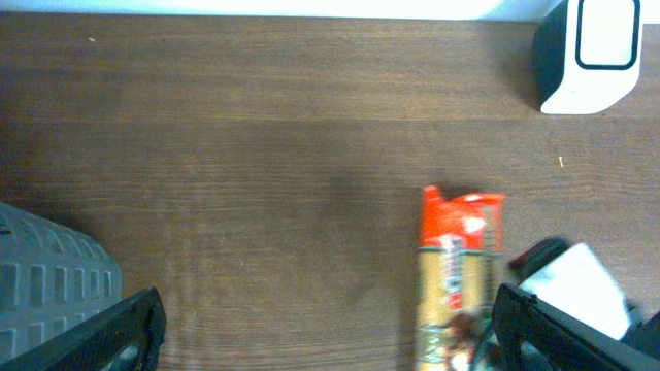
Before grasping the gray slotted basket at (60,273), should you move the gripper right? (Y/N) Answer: N
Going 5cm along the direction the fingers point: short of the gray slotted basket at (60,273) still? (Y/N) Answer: Y
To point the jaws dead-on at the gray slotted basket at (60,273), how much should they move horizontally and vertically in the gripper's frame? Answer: left by 18.9cm; down by 8.4cm
